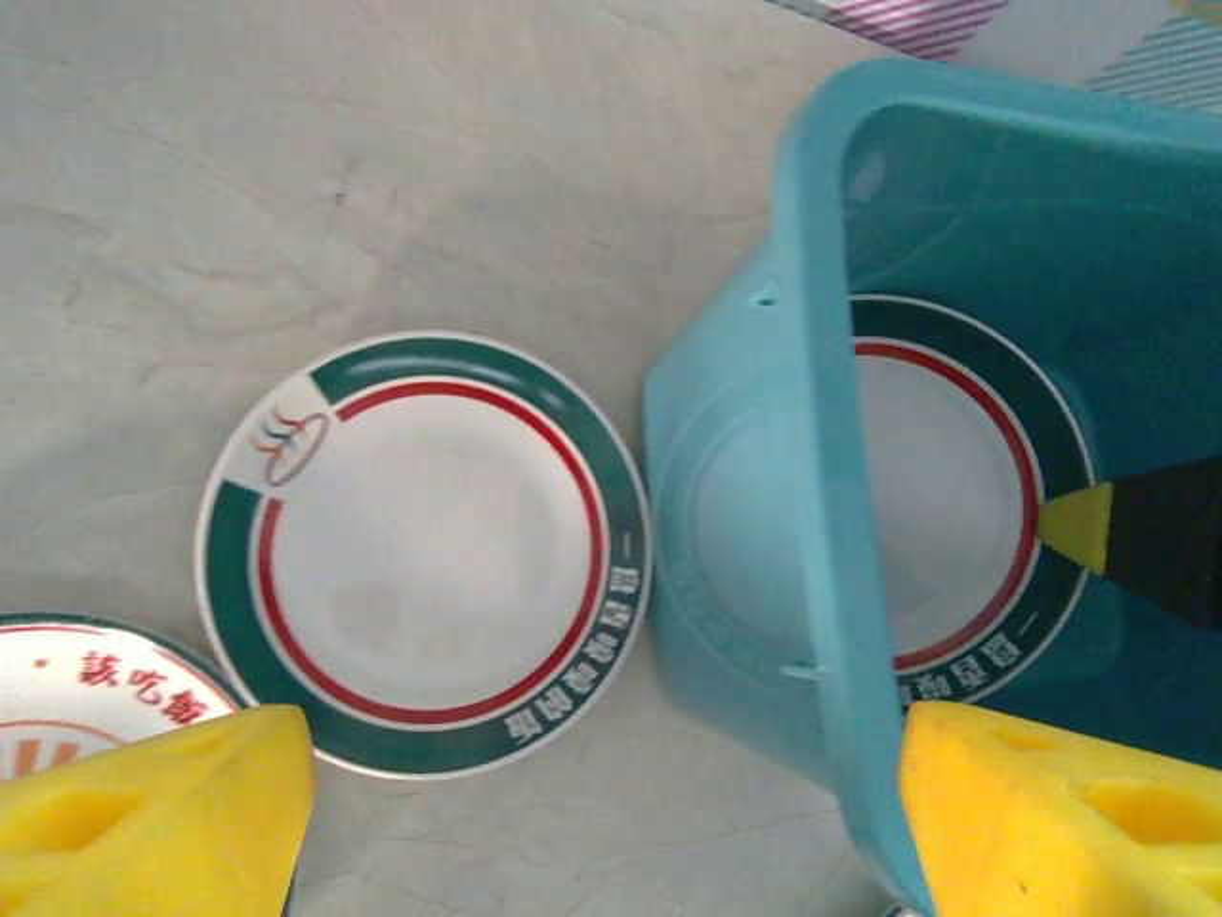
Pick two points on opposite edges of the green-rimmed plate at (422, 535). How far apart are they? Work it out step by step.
True size ≈ 18.9 cm
Opposite edges: (250, 415), (600, 690)
Apparent size = √((600 - 250)² + (690 - 415)²) = 445 px
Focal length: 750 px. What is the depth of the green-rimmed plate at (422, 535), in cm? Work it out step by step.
Depth = focal length × true size / apparent size = 750 × 18.9 / 445 = 31.9 cm
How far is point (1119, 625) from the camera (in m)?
0.41
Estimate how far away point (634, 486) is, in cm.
34.8
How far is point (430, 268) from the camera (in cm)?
34.6
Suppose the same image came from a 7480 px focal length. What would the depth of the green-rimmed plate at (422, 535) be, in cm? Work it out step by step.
Depth = focal length × true size / apparent size = 7480 × 18.9 / 445 = 317.7 cm
